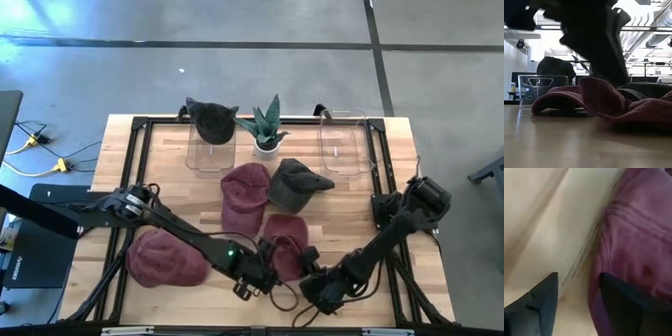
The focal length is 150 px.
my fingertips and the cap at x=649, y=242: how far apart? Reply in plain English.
Close to 6.2 centimeters.
